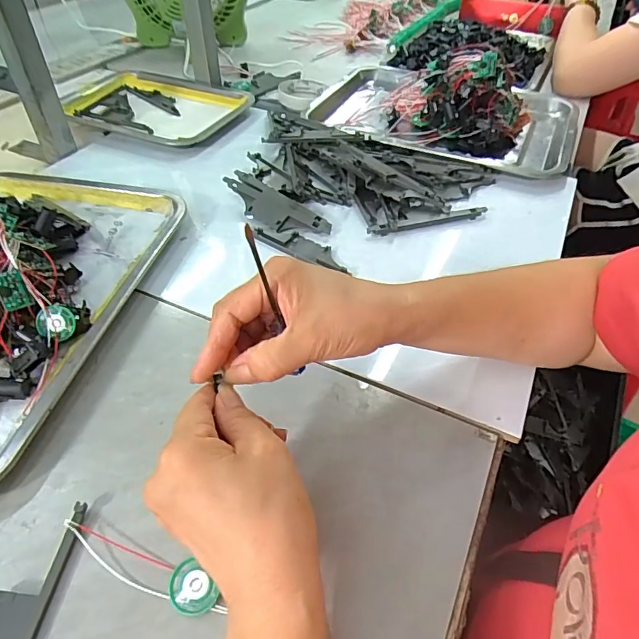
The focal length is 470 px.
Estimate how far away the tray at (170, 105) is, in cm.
69.0
